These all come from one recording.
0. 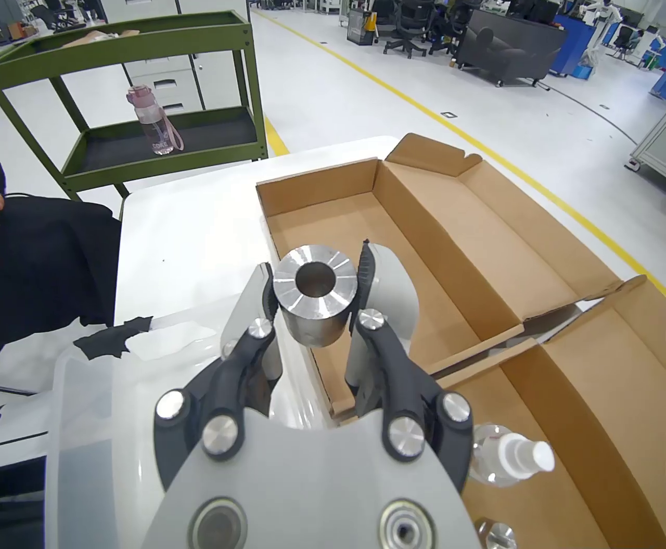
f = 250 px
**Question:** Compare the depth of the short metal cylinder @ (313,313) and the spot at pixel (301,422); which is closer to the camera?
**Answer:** short metal cylinder @ (313,313)

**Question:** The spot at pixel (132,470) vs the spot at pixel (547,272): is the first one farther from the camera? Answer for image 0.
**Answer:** no

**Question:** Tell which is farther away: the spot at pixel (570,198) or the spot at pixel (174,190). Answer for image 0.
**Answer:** spot at pixel (570,198)

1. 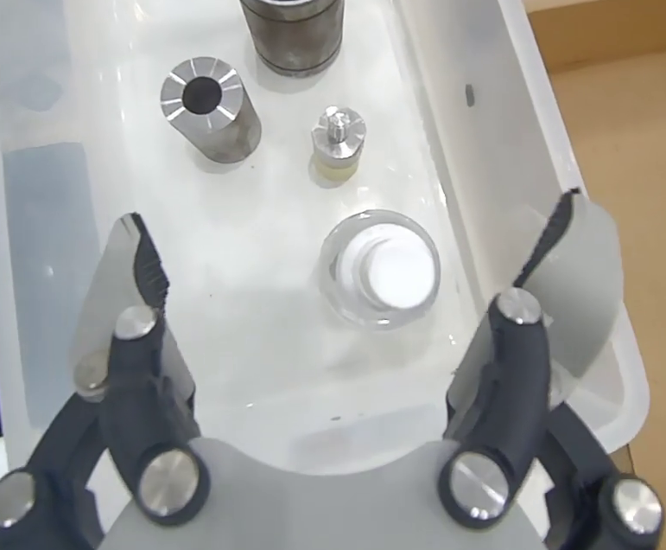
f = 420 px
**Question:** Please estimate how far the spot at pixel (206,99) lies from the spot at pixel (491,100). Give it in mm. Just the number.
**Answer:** 126

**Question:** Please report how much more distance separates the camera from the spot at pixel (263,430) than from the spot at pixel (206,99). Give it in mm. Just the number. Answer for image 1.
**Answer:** 39

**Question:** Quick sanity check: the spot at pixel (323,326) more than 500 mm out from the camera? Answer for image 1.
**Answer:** no

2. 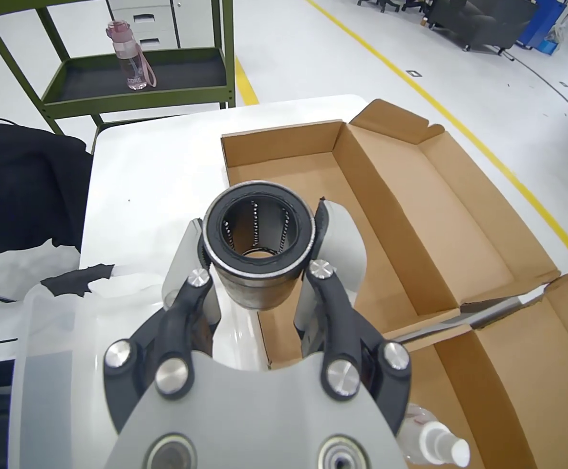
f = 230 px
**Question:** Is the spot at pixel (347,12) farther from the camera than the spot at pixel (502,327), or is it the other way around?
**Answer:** spot at pixel (347,12)

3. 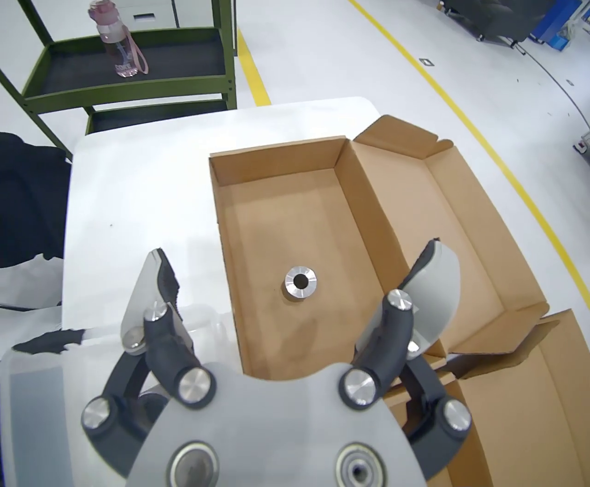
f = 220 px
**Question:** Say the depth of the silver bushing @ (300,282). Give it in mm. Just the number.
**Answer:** 261

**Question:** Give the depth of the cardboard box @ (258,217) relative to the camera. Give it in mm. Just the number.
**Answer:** 340

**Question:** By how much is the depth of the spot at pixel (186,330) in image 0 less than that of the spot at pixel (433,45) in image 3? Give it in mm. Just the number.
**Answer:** 1611

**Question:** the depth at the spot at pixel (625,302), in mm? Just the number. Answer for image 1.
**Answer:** 222

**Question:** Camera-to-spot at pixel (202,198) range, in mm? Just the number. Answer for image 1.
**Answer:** 228

